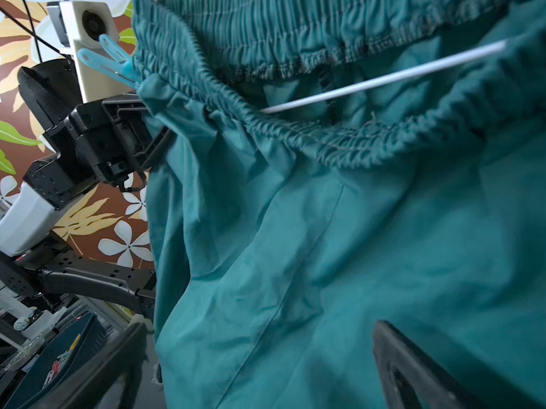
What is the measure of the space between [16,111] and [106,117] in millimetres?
558

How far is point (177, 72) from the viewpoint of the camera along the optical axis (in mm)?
142

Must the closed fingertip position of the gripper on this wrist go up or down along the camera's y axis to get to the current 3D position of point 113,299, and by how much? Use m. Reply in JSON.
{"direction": "down", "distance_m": 0.110}

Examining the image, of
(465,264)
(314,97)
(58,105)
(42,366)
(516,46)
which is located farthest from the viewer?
(42,366)

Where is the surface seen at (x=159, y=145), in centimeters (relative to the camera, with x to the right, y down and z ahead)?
(-10.5, -5.1, 20.4)

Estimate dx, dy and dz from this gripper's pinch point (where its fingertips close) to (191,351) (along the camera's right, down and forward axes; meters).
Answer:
(-0.059, 0.058, 0.082)

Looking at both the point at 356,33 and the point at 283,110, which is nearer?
the point at 356,33

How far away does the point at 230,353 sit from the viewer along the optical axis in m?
0.160

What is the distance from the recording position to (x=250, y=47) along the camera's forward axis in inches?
5.00

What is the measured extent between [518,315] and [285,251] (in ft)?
0.327

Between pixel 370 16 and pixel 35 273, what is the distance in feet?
1.912

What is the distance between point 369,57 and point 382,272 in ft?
0.313

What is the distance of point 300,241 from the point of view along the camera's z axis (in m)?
0.142

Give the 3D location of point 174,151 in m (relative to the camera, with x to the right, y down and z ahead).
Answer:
(-0.087, -0.044, 0.198)

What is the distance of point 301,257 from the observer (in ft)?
0.469

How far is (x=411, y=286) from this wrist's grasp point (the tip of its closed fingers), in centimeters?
7.0

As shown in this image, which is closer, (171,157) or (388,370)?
(388,370)

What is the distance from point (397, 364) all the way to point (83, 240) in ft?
2.541

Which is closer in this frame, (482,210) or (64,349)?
(482,210)

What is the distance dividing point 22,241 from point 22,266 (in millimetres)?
55

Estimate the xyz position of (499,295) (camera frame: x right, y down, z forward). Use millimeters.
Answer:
(85, 32, 92)

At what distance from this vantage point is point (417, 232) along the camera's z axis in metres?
0.110

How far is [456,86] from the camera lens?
0.272 feet

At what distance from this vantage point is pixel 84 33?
0.604 feet

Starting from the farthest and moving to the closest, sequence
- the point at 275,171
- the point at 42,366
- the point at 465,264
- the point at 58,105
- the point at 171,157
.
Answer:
the point at 42,366, the point at 58,105, the point at 171,157, the point at 275,171, the point at 465,264

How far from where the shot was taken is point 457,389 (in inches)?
2.55

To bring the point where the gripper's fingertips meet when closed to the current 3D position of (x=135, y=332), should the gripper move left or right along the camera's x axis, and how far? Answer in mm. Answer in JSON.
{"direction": "left", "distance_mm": 48}
